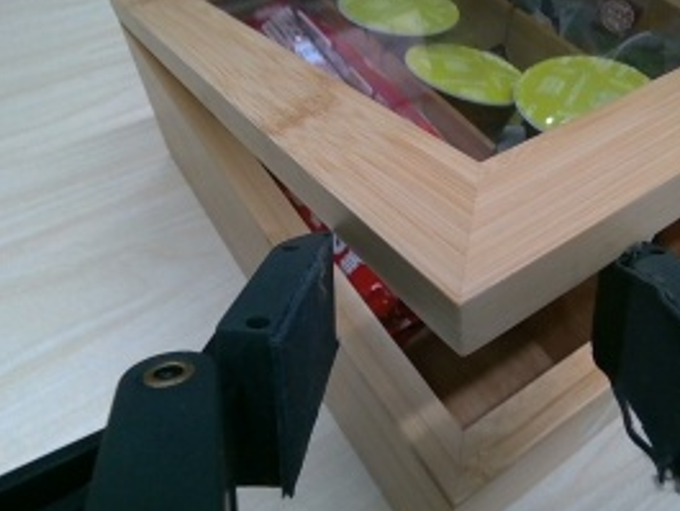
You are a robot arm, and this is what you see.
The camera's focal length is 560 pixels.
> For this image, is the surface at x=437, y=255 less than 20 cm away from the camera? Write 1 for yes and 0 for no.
1
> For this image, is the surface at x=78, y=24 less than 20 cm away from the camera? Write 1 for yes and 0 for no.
0
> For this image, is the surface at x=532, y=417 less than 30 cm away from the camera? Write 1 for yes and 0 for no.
1
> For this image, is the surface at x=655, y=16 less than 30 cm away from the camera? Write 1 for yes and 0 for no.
1
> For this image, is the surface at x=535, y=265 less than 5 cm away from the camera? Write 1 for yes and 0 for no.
0
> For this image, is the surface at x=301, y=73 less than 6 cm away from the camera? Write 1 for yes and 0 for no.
0
